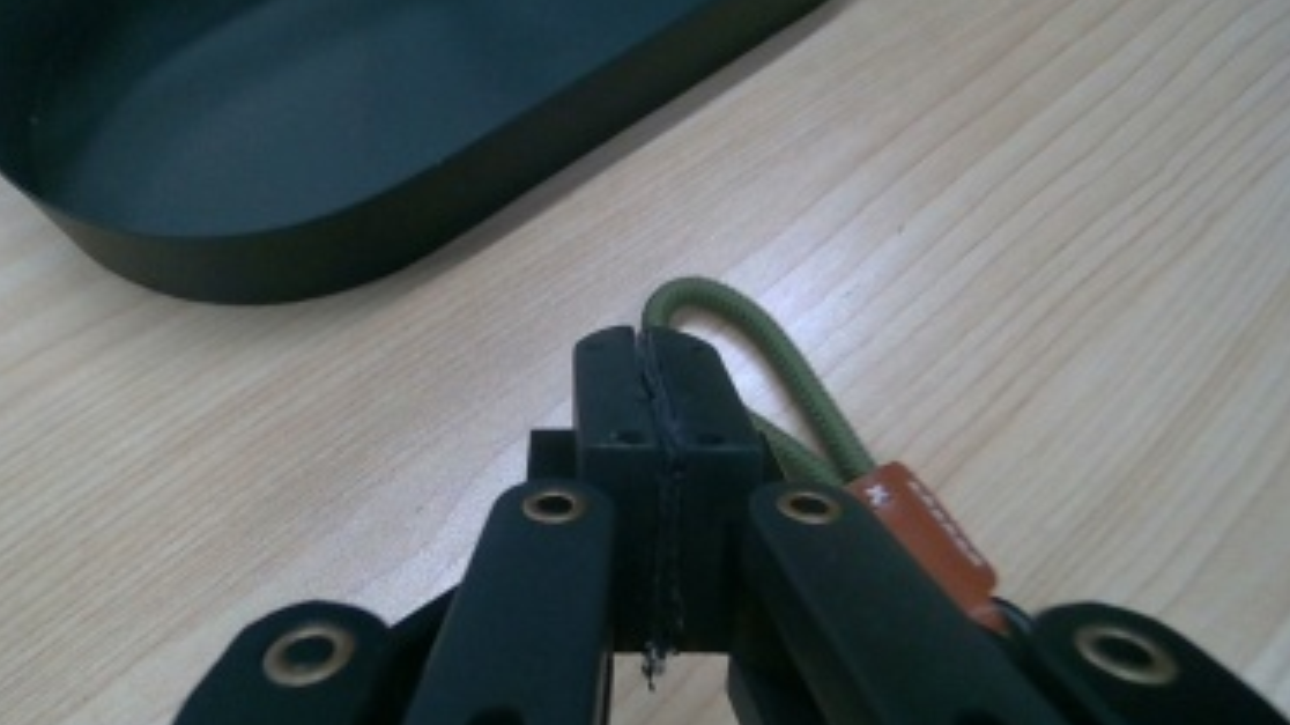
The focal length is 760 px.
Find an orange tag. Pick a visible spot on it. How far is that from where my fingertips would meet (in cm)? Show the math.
Where the fingertips would meet: at (623, 370), depth ~ 10.8 cm
Orange tag: at (892, 494), depth ~ 16.2 cm
Forward = object depth - fingertip depth = 16.2 - 10.8 = 5.4 cm
Right of the fingertips ~ 6.0 cm
Down from the fingertips ~ 2.4 cm
Distance = sqrt(forward**2 + right**2 + down**2) = sqrt(5.4**2 + 6.0**2 + 2.4**2) = 8.4 cm
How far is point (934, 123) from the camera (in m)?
0.219
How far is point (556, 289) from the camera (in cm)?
19.6
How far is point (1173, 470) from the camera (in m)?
0.175
